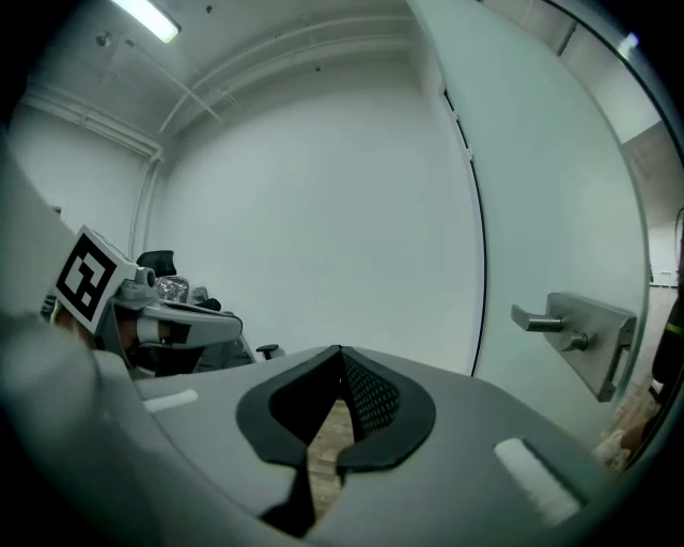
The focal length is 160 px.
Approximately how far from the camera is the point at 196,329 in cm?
11.2

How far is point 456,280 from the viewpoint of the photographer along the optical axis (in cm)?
79.6

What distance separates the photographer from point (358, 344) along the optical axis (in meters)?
0.95

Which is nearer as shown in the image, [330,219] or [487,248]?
[487,248]

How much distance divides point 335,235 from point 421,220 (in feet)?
1.71

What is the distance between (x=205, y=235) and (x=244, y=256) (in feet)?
1.86

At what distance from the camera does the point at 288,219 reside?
1.04m

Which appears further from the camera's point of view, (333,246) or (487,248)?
(333,246)

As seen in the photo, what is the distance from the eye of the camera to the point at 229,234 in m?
1.15

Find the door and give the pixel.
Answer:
(556, 203)

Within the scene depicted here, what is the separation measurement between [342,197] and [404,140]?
598 mm

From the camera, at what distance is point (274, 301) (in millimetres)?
1067

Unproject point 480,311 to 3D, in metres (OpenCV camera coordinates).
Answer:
(0.737, 0.214, 0.696)

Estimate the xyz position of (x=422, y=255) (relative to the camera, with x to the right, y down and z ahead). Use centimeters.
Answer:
(45.1, -8.9, 85.2)

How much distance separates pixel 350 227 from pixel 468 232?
0.70 m

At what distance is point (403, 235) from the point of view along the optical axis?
2.888 feet

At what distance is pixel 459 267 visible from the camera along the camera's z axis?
2.599ft
